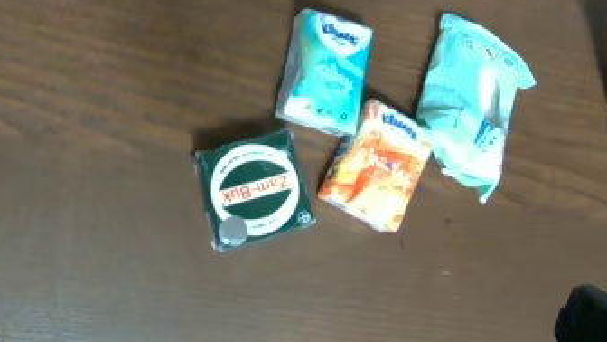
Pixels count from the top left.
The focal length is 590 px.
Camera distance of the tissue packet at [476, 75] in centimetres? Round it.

40

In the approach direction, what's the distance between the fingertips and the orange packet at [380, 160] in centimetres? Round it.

25

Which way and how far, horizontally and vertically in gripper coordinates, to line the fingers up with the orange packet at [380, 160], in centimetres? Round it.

7 to the right; 12 down

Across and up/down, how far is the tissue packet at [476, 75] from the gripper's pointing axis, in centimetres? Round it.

14 to the right; 8 down

